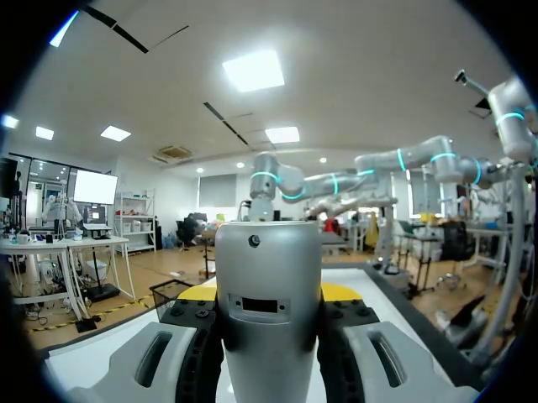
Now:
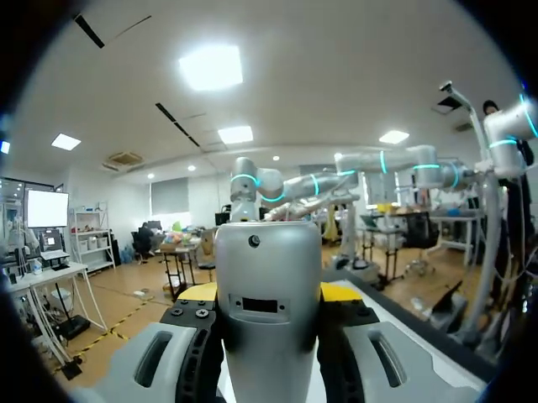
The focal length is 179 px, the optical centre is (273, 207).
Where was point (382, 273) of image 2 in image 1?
[414, 282]
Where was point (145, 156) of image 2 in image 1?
[194, 151]
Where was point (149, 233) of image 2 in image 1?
[194, 224]
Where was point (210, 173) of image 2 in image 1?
hidden
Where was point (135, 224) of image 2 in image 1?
[181, 214]
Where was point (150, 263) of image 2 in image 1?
[191, 250]
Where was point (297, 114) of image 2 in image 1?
[340, 116]
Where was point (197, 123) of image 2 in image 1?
[245, 122]
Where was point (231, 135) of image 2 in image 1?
[278, 135]
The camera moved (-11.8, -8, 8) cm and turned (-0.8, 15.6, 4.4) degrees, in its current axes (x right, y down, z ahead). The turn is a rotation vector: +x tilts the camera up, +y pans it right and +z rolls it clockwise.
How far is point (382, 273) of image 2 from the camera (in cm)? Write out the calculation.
Same point in image 1: (414, 282)
Lens distortion: too large to triangulate
Depth by eye ~ 213.9 cm
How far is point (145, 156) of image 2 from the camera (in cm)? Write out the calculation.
Same point in image 1: (194, 151)
Lens distortion: too large to triangulate
Depth by eye ~ 319.7 cm
